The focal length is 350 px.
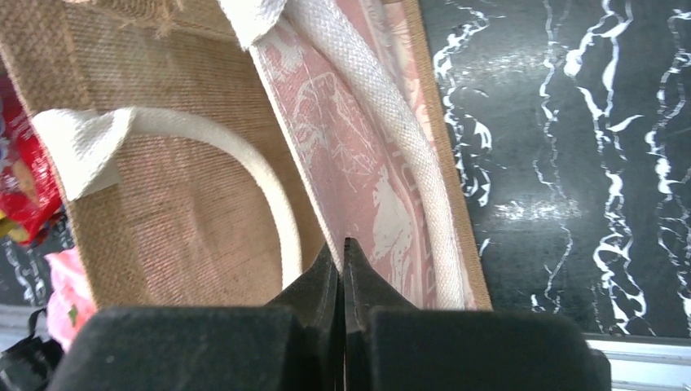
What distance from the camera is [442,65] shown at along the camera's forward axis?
32.3 centimetres

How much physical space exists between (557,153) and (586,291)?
129mm

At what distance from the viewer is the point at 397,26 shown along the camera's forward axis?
31.2 cm

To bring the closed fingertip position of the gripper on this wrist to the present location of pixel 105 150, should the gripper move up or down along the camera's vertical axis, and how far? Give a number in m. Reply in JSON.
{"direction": "up", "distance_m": 0.036}

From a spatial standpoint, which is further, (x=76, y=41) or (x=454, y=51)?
(x=454, y=51)

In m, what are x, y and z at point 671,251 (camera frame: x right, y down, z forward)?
(0.272, 0.044, 0.292)

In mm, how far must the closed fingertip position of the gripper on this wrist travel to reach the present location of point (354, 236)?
6

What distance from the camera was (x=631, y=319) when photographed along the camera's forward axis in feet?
1.023

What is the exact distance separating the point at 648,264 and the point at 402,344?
1.219ft

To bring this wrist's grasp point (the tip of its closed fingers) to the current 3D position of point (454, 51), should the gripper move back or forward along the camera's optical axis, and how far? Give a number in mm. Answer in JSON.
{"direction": "forward", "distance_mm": 168}

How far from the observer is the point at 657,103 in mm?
276

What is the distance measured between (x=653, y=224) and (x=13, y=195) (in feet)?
2.277

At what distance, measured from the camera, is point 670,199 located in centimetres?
28.6

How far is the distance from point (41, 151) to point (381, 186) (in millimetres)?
439

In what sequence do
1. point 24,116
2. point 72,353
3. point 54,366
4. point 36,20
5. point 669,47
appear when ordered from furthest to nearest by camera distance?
point 54,366 > point 24,116 > point 669,47 > point 36,20 > point 72,353

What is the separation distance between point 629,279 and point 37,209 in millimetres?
651

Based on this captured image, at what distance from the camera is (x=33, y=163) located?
407 mm

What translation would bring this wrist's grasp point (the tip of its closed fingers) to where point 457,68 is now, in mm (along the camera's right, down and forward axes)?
(103, -138, 170)

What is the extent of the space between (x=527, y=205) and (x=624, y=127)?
9.7 centimetres

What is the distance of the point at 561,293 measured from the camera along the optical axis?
327 millimetres

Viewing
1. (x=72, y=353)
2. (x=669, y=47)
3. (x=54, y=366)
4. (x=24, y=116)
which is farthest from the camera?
(x=54, y=366)

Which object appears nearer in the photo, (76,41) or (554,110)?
(76,41)

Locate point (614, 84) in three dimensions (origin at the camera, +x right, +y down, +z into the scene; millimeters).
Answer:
(218, -93, 283)

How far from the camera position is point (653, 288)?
0.302m

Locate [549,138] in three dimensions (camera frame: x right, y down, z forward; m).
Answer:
(0.177, -0.053, 0.306)

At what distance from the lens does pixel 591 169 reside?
0.300 meters

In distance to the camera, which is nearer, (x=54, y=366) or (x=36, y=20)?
(x=36, y=20)
